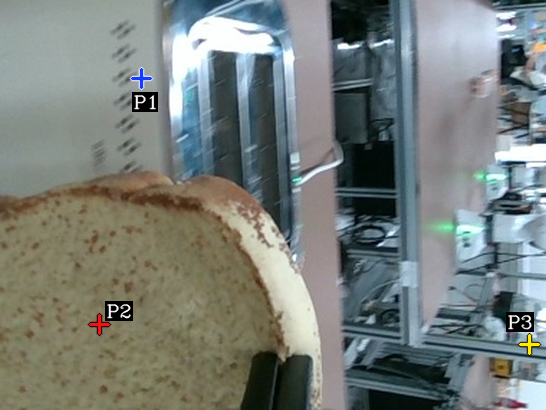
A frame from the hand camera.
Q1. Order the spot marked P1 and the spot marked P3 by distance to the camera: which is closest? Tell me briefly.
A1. Pretty sure it's the spot marked P1.

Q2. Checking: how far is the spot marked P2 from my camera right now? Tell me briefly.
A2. It's 17.8 cm away.

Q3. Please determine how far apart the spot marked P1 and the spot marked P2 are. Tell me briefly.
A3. Close to 16.7 cm.

